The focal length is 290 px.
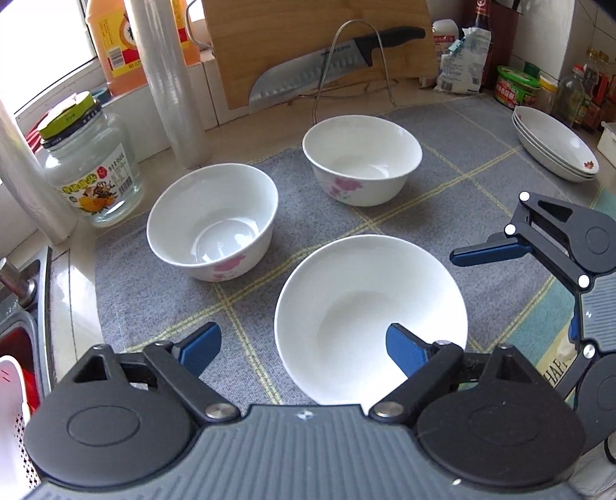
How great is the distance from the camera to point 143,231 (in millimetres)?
270

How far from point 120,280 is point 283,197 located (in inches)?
7.09

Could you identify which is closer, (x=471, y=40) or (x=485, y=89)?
(x=471, y=40)

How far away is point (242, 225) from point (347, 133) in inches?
5.78

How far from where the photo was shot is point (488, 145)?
1.101 feet

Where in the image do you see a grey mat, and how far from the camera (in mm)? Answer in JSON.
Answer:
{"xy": [454, 161], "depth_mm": 310}

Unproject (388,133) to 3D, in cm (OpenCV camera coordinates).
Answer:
(8.7, -13.2, 27.0)

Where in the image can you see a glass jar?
[88,169]

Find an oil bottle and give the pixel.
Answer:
(111, 42)

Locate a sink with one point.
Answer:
[15,307]

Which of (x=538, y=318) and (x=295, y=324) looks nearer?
(x=295, y=324)

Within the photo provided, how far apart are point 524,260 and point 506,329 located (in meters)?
0.08

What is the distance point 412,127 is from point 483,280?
0.815 feet

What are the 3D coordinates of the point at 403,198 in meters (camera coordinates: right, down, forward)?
(0.100, -0.061, 0.274)

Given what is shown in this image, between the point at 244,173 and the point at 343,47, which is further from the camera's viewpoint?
the point at 343,47

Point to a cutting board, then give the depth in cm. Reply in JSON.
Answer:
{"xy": [308, 39], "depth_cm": 28.3}

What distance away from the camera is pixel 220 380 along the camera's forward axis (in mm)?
184

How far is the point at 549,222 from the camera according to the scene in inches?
4.96

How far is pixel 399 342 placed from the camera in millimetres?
123

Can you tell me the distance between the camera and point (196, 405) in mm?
60

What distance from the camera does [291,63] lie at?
28.9cm

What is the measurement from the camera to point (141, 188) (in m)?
0.30

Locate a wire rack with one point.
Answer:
[327,65]
